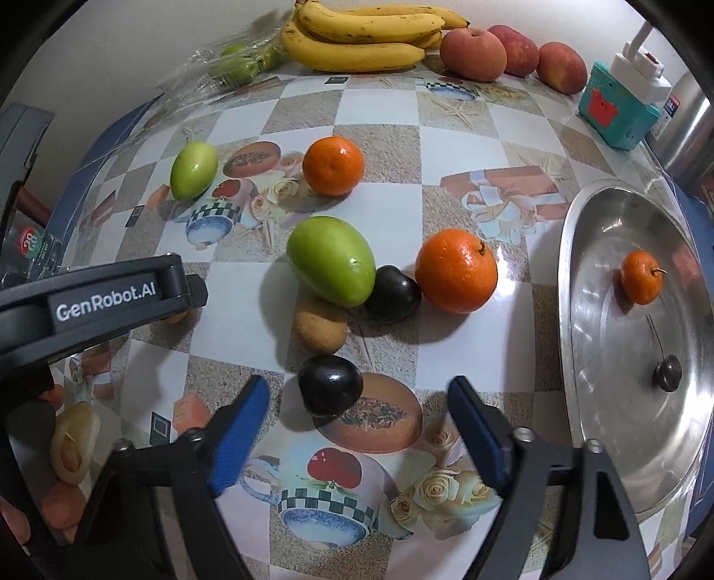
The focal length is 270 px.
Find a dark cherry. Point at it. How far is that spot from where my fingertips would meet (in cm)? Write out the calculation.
Where the fingertips would meet: pixel (357, 382), depth ≈ 12.9 cm
Dark cherry: pixel (328, 381), depth ≈ 11.1 cm
Ahead = object depth - fingertip depth = 11.1 - 12.9 = -1.8 cm
Right of the fingertips ≈ -1.2 cm
Down from the fingertips ≈ -0.5 cm
Distance = sqrt(ahead^2 + right^2 + down^2) = sqrt((-1.8)^2 + (-1.2)^2 + (-0.5)^2) = 2.2 cm
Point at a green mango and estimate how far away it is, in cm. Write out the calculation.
Position in the image: (330, 256)
Edge pixels: (310, 288), (357, 230)
Size in pixels = sqrt((357 - 310)^2 + (288 - 230)^2) = 75 px
Actual size ≈ 3.3 cm
Distance = focal length * actual size / size in pixels = 270 * 3.3 / 75 = 11.9 cm
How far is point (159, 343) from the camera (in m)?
0.150
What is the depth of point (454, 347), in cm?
13.1
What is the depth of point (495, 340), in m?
0.129
